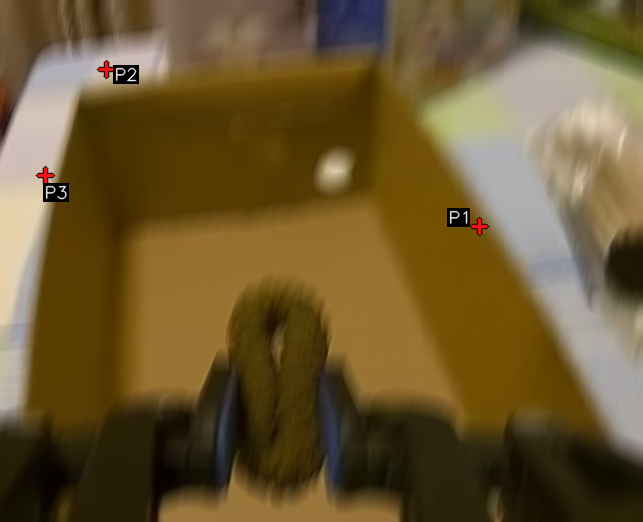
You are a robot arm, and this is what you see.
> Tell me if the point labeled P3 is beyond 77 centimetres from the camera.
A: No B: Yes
A
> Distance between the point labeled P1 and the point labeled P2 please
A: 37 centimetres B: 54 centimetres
B
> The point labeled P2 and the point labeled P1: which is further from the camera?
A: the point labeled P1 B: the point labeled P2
B
